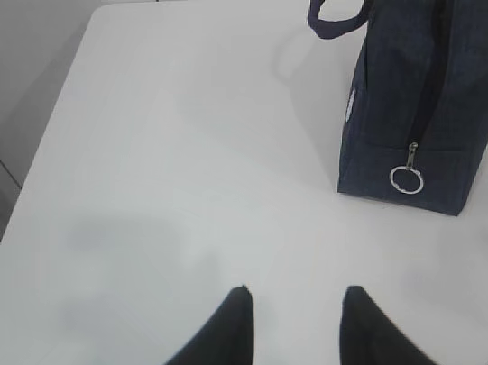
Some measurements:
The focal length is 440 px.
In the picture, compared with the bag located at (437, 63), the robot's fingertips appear lower.
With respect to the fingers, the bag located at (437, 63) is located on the right.
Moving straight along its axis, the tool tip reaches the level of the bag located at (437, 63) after 6 inches.
